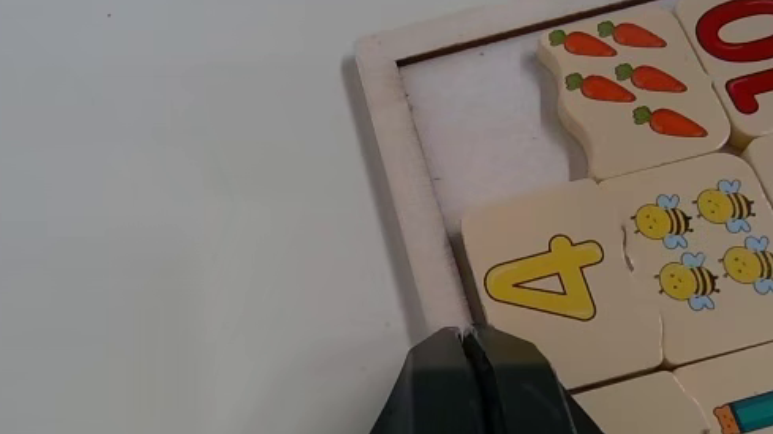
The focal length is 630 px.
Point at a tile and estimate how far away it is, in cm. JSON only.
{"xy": [636, 97], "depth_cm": 11.9}
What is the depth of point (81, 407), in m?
0.111
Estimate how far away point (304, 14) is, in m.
0.139
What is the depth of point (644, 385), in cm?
9.9
